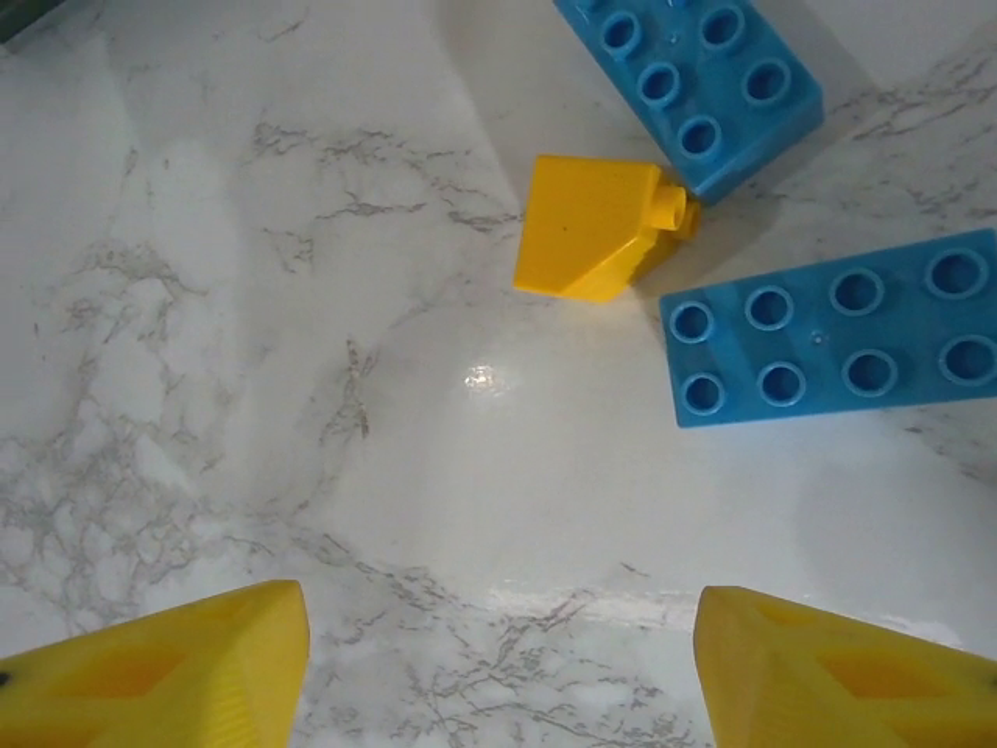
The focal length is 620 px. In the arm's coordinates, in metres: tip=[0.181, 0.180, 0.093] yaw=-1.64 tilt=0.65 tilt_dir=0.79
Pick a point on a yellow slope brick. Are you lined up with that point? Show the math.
Yellow slope brick: pixel (591, 232)
Spot straight below the gripper: (656, 506)
Error right in the image ≈ -0.006 m
Error up in the image ≈ 0.067 m
Image right, in the arm's axes = (cos(yaw), sin(yaw)) = (cos(-1.64), sin(-1.64)) = (-0.069, -0.998)
Image up, in the arm's axes = (-sin(yaw), cos(yaw)) = (0.998, -0.069)
Move = error right × image right + error up × image up = -0.006 × (-0.069, -0.998) + 0.067 × (0.998, -0.069) = (0.067, 0.001) m
New position = tip + move = (0.181, 0.180) + (0.067, 0.001) = (0.248, 0.181) m
Distance to move = √(0.067² + 0.001²) = 0.067 m
Lined up (within 0.02 m)? 0.067 ≥ 0.02, so no
